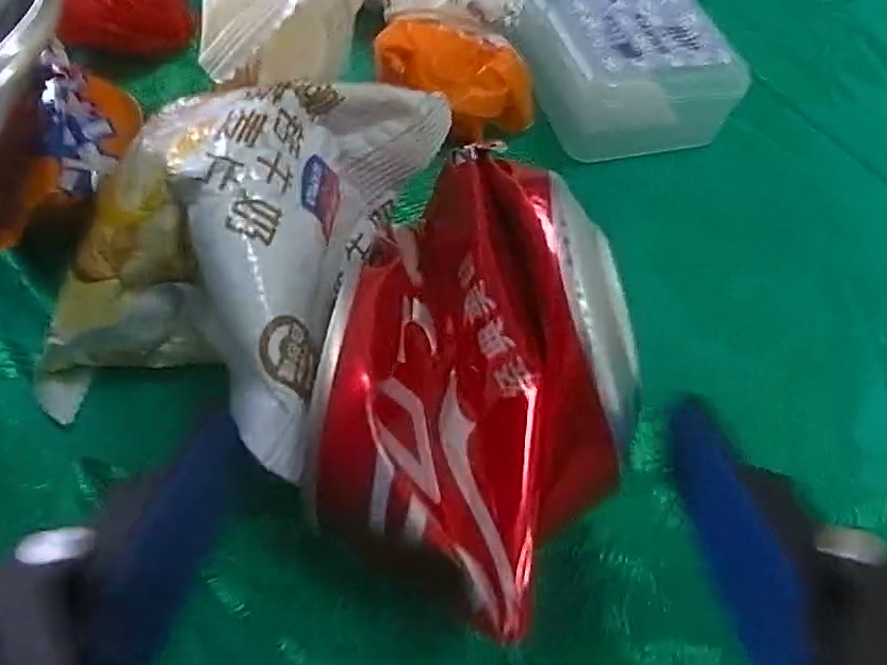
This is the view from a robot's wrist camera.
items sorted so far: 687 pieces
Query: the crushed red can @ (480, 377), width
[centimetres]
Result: approximately 5.1 centimeters
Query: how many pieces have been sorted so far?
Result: 687 pieces
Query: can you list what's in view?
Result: a crushed can, some crumpled wrappers, a clear plastic box, orange and red crinkly items, and the gripper's fingers
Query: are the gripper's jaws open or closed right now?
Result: they're open
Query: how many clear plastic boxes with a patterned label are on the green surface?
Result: just one
